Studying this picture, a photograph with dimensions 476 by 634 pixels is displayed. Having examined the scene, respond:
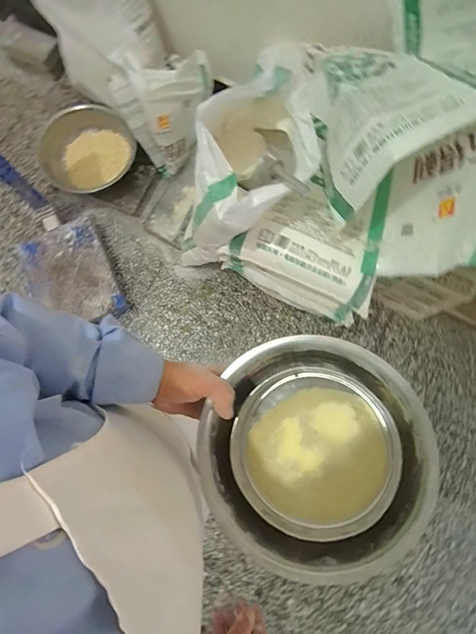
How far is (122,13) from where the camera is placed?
1.19 meters

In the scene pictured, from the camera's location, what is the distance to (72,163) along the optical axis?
4.536 feet

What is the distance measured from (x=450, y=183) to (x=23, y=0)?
1858 millimetres

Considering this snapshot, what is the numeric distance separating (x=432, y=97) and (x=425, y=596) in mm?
1544

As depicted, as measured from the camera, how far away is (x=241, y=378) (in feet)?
1.28

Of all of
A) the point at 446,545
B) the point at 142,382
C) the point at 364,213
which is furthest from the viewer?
the point at 446,545

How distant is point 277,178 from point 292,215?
6.58 inches

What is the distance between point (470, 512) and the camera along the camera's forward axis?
1261 mm

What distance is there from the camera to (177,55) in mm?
1293

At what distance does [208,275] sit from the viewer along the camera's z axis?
139.5 centimetres

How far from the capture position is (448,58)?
35.85 inches

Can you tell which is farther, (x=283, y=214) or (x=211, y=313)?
(x=211, y=313)

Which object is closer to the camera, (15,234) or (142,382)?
(142,382)

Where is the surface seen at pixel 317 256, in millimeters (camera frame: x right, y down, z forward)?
(227, -173, 1001)

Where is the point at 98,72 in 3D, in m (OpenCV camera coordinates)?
(-0.555, -0.973, 1.387)

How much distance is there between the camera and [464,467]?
1.29 metres

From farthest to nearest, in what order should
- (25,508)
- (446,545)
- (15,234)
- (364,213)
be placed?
1. (15,234)
2. (446,545)
3. (364,213)
4. (25,508)

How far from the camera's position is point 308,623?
119.7 centimetres

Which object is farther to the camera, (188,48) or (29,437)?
(188,48)

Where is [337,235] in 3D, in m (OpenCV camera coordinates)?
(0.282, -0.231, 0.986)

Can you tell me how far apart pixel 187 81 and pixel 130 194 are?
18.23 inches

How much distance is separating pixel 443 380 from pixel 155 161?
4.667 feet

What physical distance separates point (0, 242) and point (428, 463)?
64.06 inches
